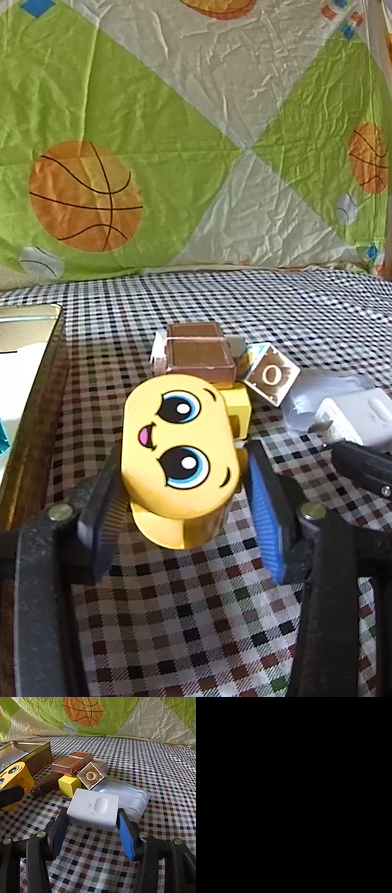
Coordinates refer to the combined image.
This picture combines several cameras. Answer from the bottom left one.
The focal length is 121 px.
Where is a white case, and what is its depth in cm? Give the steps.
Location: (93, 808)
Edge pixels: (69, 805), (117, 813)
Apparent span = √((117 - 69)² + (813 - 805)²) = 49 px
Real span ≈ 4.6 cm
Depth = focal length × real span / apparent span = 121 × 4.6 / 49 = 11.4 cm
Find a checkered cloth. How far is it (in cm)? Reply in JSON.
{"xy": [178, 792], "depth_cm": 19.4}
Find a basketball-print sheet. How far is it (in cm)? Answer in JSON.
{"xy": [90, 703], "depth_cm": 37.4}
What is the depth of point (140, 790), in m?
0.176
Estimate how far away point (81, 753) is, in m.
0.233
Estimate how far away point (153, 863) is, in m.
0.047
